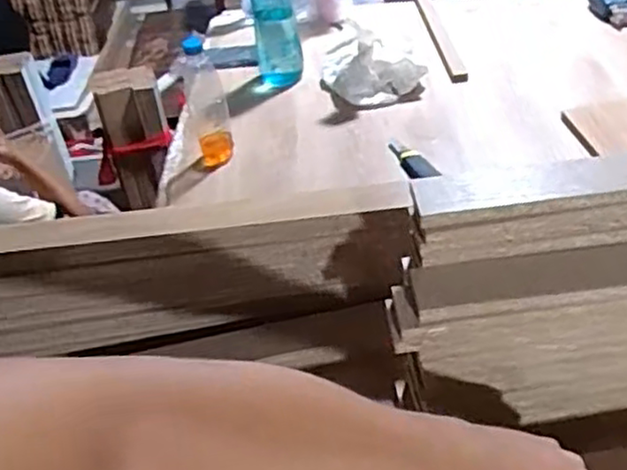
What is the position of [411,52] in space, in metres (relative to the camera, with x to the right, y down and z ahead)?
(0.197, -0.366, 1.390)

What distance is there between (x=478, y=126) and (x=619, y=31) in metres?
0.53

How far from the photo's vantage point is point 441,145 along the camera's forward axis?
1.23 metres

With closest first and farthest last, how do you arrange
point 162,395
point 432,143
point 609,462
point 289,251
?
point 162,395 < point 609,462 < point 289,251 < point 432,143

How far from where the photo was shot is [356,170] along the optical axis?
119.6 centimetres

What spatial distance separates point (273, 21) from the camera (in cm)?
147.3

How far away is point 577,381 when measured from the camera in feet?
2.25

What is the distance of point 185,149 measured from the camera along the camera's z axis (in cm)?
126.1

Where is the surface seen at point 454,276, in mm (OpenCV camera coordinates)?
(135, 39, 665)

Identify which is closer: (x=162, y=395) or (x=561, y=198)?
(x=162, y=395)

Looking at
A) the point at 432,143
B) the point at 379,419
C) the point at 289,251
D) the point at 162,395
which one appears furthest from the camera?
the point at 432,143

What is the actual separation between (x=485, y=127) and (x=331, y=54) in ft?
1.24

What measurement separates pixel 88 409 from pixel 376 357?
54.0 centimetres

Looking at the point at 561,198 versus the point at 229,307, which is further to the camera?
the point at 229,307

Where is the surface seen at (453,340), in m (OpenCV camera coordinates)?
(0.128, 0.097, 0.637)

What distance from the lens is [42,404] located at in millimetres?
331

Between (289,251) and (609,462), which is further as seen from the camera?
(289,251)

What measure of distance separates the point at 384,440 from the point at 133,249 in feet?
1.54

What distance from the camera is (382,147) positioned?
1.25 metres

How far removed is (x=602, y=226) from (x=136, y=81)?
1884 millimetres

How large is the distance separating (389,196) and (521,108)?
0.64m

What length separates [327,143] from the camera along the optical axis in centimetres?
127.0

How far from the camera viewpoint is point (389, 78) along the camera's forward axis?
1.40 meters
